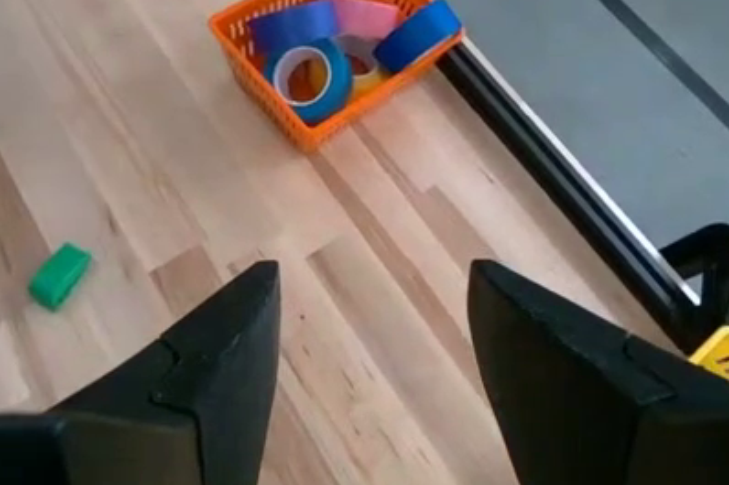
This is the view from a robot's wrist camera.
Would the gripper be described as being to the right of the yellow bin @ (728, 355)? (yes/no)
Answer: no
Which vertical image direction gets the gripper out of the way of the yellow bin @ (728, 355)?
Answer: up
